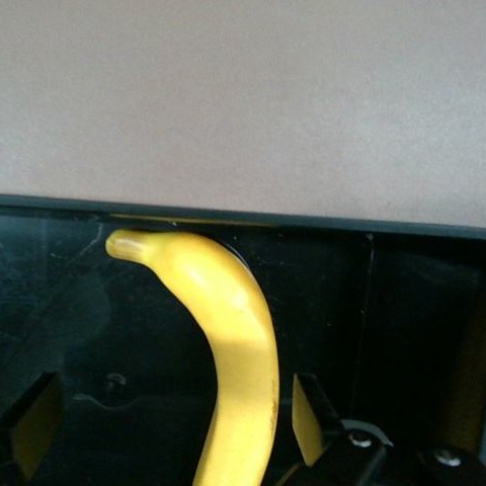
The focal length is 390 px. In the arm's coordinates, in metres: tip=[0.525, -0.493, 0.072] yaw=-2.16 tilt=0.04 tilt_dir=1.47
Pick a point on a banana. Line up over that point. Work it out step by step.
Banana: at (205, 275)
Going straight down, the gripper lands at: (189, 336)
Gap right in the picture ≈ 0.012 m
Gap up in the picture ≈ 0.044 m
Picture right, in the arm's axes = (cos(yaw), sin(yaw)) = (cos(-2.16), sin(-2.16)) = (-0.556, -0.831)
Picture up, in the arm's axes = (-sin(yaw), cos(yaw)) = (0.831, -0.556)
Move = gap right × picture right + gap up × picture up = 0.012 × (-0.556, -0.831) + 0.044 × (0.831, -0.556) = (0.030, -0.034) m
Goal = tip + move = (0.525, -0.493) + (0.030, -0.034) = (0.555, -0.527) m
Length of the move = √(0.030² + (-0.034)²) = 0.045 m
Lined up already (within 0.02 m)? 0.045 ≥ 0.02, so no
